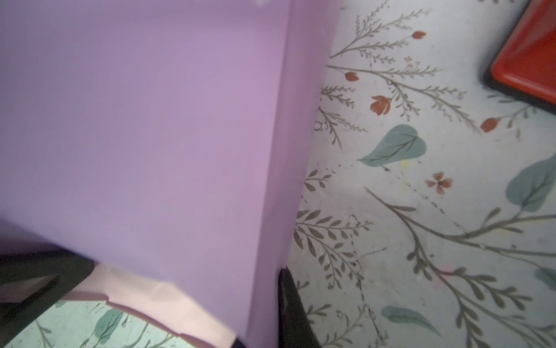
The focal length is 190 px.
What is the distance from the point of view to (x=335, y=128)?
11.8cm

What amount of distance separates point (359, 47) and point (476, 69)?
6.3 cm

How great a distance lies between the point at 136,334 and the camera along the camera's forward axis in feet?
0.404

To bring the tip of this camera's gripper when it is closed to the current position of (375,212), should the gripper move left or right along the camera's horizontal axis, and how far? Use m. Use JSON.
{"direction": "right", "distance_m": 0.053}

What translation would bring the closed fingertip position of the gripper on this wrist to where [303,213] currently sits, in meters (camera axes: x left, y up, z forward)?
(-0.015, 0.027, 0.018)

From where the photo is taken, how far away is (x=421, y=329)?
0.091 meters

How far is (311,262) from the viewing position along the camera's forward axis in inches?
4.23

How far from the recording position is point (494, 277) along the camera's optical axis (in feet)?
0.293

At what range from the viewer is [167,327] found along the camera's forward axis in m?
0.122

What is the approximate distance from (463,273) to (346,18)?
0.497 feet

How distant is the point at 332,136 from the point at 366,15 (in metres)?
0.080

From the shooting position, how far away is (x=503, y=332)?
85 millimetres

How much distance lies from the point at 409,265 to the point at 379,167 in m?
0.048

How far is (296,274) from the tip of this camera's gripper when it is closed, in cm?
1.7

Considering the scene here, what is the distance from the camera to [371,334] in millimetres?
95

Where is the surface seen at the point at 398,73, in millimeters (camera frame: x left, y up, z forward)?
(-73, 54, 116)

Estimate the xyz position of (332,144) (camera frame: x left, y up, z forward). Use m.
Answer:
(-0.034, 0.014, 0.117)

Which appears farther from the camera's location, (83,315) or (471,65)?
(83,315)

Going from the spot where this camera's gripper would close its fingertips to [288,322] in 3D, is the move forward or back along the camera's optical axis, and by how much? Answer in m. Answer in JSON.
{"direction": "back", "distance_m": 0.032}

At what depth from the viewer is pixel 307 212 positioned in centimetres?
11.3

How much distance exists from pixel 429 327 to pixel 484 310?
25mm

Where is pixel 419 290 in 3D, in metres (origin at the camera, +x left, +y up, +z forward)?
(-0.070, -0.054, 0.094)

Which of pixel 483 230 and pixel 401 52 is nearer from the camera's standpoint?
pixel 483 230

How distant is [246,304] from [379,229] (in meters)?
0.075

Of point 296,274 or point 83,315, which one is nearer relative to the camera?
point 296,274
